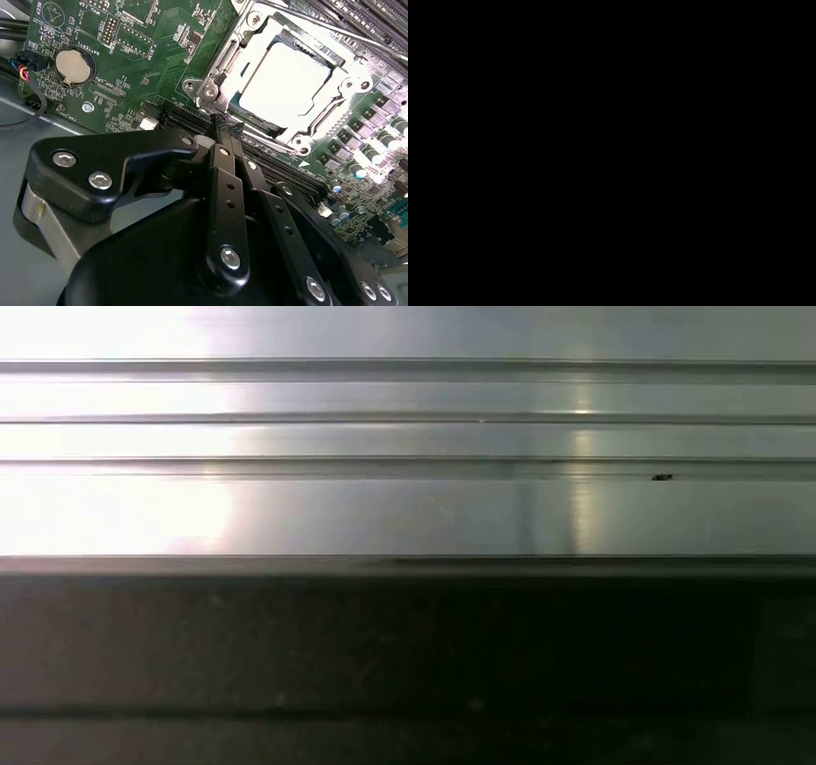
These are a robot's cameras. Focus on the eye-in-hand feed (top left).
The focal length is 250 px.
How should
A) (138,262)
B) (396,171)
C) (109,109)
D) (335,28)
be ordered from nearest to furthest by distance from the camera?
1. (138,262)
2. (335,28)
3. (109,109)
4. (396,171)

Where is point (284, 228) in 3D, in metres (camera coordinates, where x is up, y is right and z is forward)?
(-0.025, 0.026, 0.082)

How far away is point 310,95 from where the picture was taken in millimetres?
153

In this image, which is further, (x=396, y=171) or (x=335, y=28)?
(x=396, y=171)

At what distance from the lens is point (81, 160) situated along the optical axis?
7.5cm

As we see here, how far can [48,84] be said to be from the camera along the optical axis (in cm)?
16.0

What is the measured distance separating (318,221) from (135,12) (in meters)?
0.139

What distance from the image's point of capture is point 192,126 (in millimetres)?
171

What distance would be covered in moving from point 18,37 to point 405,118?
0.255 metres

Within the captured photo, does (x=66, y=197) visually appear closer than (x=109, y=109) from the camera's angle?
Yes

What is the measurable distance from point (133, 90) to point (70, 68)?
38mm

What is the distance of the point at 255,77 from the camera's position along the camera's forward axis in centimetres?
14.7

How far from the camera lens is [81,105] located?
16.8cm

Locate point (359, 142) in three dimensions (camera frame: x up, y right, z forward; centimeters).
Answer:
(0.6, 10.7, 17.1)

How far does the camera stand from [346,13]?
0.439ft

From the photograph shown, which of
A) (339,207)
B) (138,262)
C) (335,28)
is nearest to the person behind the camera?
(138,262)

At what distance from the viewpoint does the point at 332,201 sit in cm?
18.6

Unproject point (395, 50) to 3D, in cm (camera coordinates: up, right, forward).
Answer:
(5.8, 11.0, 14.4)

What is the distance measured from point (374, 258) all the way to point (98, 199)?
24.3 centimetres

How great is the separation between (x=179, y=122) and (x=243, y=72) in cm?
5.2

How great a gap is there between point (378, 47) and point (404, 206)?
13.7 cm

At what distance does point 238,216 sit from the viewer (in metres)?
0.079

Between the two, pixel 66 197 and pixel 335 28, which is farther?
pixel 335 28
